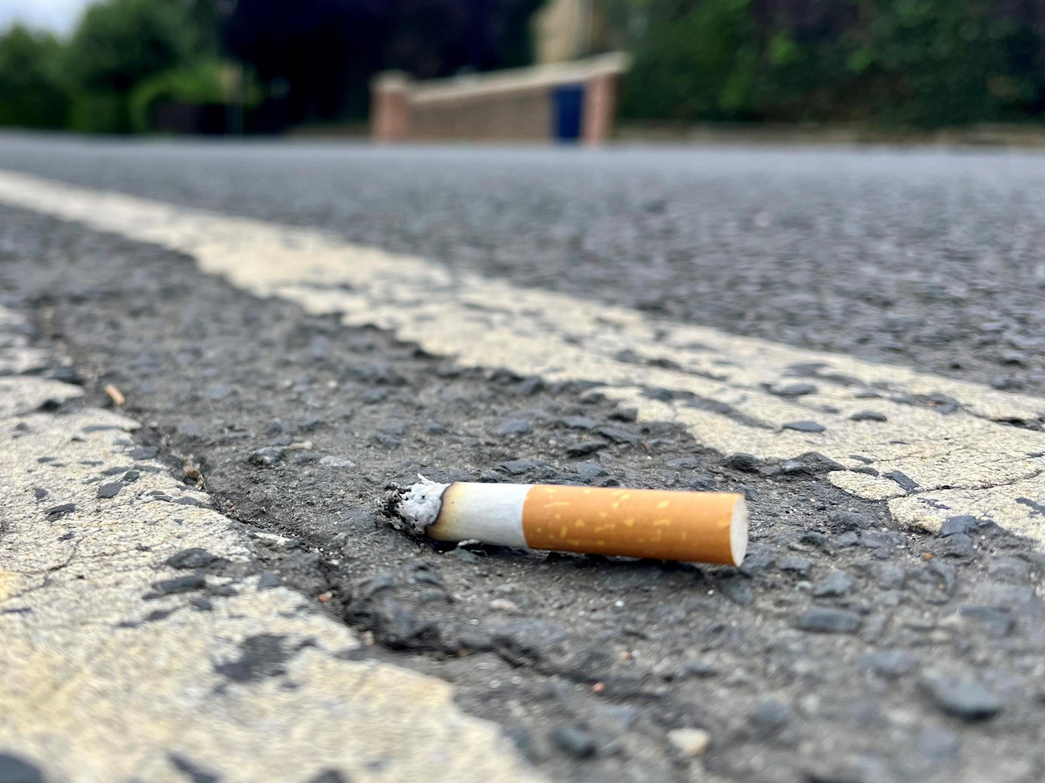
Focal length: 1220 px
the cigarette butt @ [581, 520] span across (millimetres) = 7
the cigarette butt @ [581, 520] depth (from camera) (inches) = 5
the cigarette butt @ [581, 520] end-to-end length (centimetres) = 4
